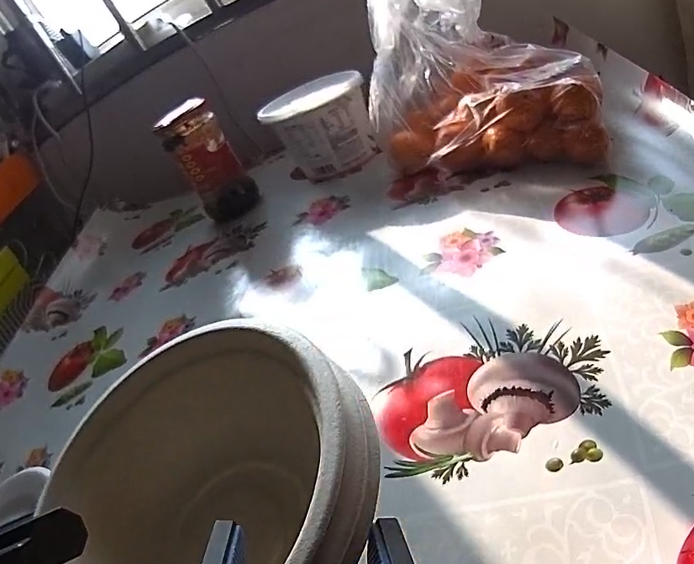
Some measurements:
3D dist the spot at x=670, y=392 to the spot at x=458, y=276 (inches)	6.2
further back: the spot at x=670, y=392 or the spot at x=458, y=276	spot at x=458, y=276
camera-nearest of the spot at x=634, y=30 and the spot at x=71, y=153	spot at x=634, y=30
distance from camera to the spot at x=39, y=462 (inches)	14.3
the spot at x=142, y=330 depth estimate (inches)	17.9
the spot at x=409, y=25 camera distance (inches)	16.1
